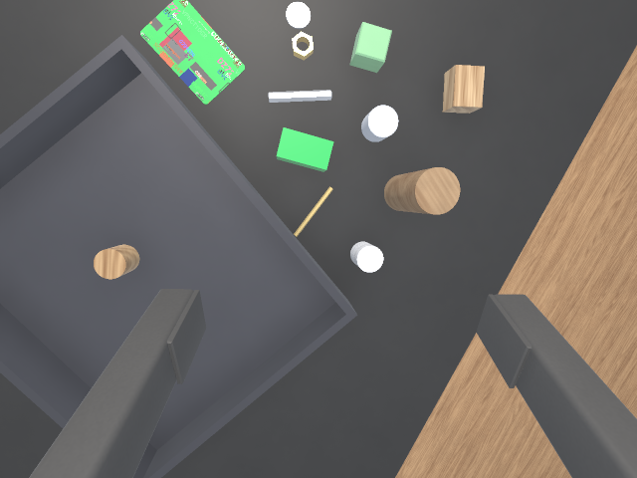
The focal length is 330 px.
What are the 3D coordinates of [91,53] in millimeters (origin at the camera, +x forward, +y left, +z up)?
(307, 211, 172)

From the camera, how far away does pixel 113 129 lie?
1.030 feet

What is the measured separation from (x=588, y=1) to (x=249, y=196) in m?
0.411

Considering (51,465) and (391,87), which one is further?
(391,87)

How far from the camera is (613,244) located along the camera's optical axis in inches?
45.98

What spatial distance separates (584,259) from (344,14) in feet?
4.165

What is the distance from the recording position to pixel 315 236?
349 mm

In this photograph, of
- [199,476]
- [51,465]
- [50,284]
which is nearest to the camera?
[51,465]

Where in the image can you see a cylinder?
[423,191]

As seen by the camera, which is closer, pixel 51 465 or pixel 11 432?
pixel 51 465

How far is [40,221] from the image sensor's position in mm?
317

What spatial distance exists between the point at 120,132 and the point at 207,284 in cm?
16.7

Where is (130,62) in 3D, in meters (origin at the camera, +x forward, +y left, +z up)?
(0.287, 0.163, 0.153)

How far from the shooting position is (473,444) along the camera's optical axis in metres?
1.205

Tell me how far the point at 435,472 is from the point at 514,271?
779mm

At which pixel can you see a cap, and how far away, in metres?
(379, 123), 0.315 metres

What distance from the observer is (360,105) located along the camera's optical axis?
1.109 feet

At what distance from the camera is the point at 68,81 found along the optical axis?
265mm

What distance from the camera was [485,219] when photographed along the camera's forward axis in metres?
0.367

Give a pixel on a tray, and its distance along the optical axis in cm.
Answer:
(182, 234), 33.2 cm

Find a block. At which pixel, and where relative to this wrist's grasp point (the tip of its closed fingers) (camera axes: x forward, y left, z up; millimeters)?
[305, 149], offset (199, 21, 109)
